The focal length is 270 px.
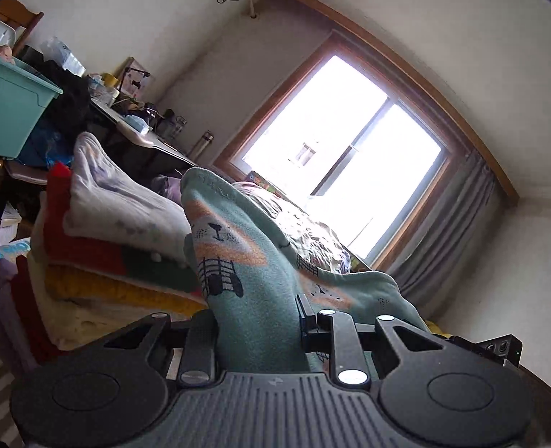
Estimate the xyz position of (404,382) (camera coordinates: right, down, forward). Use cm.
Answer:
(3.2, 3.9, 5.2)

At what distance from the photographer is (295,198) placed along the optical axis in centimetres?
191.5

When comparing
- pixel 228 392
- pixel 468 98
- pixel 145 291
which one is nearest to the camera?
pixel 228 392

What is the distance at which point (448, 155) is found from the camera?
1.97 meters

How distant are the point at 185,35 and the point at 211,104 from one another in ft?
1.97

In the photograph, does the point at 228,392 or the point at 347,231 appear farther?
the point at 347,231

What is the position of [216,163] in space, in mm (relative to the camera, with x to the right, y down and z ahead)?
(-429, -449, 1917)

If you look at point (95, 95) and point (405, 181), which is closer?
point (95, 95)

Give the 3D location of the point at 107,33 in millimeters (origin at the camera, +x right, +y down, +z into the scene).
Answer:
(-892, -1034, 955)

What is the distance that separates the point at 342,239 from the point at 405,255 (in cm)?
53.4

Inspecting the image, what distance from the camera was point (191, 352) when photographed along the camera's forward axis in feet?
0.23

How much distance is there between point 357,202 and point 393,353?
6.785 ft

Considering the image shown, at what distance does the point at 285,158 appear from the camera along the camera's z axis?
2009mm

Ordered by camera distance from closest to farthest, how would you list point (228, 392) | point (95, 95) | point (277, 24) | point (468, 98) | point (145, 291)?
point (228, 392) → point (145, 291) → point (95, 95) → point (468, 98) → point (277, 24)

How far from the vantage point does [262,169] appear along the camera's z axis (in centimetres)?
200.2

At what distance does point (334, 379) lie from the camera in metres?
0.06

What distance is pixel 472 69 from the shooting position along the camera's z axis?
4.257 ft

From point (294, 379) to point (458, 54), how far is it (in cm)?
218.2

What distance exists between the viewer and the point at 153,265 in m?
0.30

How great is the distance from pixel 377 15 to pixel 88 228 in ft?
7.51

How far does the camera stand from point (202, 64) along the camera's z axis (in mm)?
1864

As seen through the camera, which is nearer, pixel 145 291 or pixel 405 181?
pixel 145 291

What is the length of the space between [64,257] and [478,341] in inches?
86.70
